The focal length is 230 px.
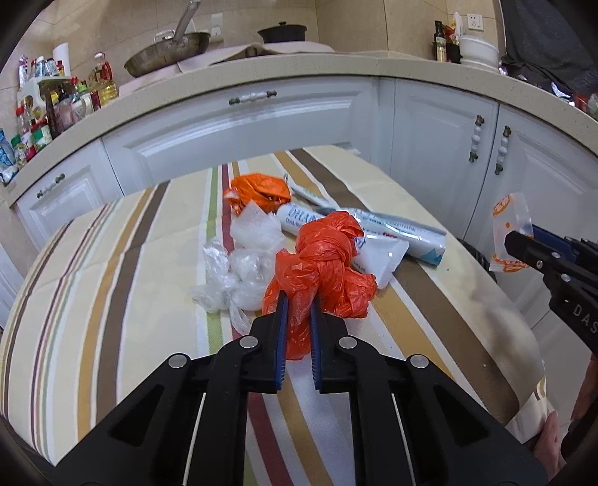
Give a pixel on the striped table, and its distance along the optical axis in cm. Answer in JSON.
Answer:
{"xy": [112, 262], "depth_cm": 23.3}

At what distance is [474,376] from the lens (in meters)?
0.106

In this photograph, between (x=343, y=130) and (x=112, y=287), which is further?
(x=343, y=130)

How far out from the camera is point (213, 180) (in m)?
0.377

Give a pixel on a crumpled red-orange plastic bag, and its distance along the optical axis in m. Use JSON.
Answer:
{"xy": [321, 262], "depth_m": 0.122}

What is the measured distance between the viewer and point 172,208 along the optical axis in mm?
318

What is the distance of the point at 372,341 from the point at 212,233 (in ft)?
0.673

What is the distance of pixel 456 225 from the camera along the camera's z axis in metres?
0.547

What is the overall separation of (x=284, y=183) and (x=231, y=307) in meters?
0.145

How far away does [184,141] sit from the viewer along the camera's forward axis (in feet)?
1.533

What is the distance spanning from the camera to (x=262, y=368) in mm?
67

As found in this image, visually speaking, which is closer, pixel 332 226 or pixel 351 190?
pixel 332 226

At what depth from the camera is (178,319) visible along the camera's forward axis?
169 millimetres

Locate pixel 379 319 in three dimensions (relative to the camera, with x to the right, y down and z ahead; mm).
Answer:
(59, 57, 156)

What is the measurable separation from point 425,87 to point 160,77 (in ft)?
2.391

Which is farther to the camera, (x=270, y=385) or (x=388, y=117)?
(x=388, y=117)

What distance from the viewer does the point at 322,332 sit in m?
0.085

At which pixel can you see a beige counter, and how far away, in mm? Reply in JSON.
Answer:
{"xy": [299, 71], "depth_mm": 462}

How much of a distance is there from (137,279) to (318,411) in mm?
222

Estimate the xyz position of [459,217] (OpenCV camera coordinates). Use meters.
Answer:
(0.443, -0.068, 0.527)
